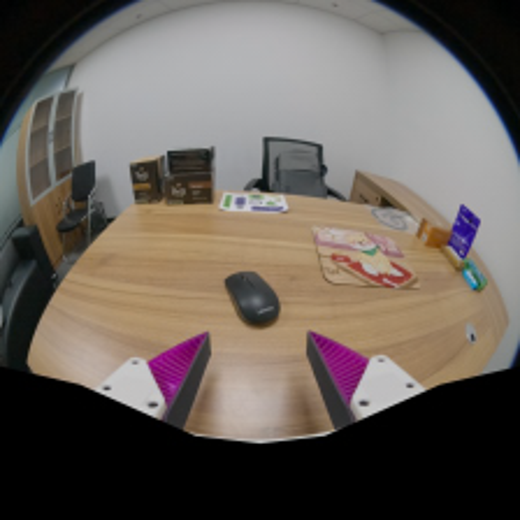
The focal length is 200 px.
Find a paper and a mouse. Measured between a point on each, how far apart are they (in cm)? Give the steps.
Paper: at (258, 203), depth: about 60.5 cm
Mouse: at (256, 302), depth: about 27.5 cm
Gap in the image plane: about 23.1 cm
Depth gap = 60.5 - 27.5 = 33.0 cm
Straight-line distance = sqrt(gap in the image plane^2 + depth gap^2) = sqrt(23.1^2 + 33.0^2) = 40.3 cm
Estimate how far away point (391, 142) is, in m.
1.391
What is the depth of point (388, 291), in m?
0.343
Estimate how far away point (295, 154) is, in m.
1.158
